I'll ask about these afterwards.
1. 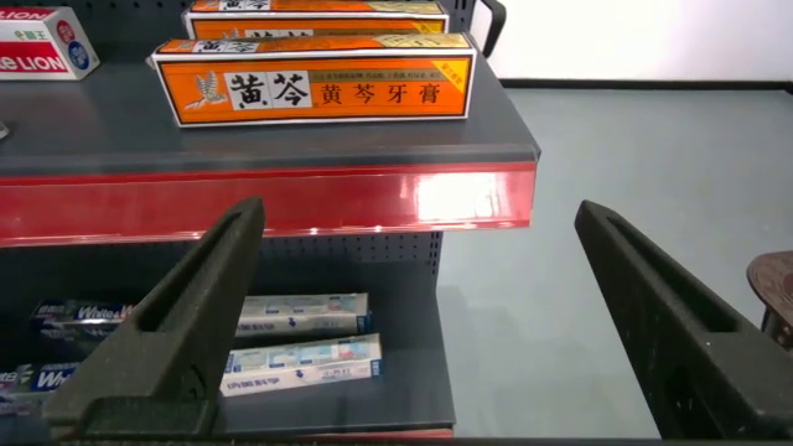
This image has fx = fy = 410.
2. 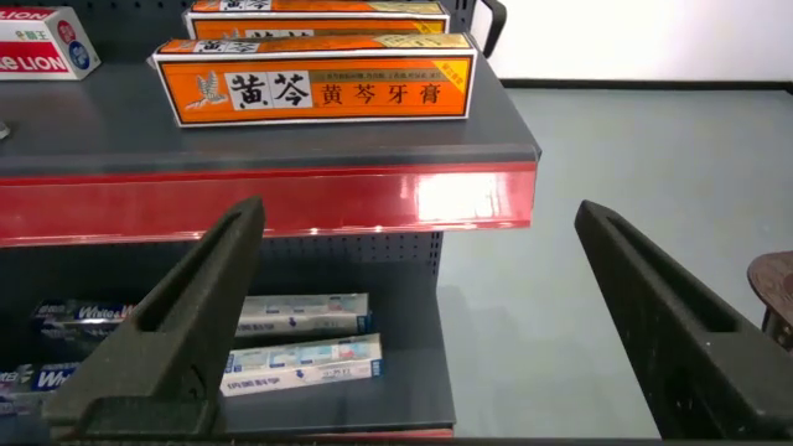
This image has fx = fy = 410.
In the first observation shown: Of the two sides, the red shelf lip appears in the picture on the left.
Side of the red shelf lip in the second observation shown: left.
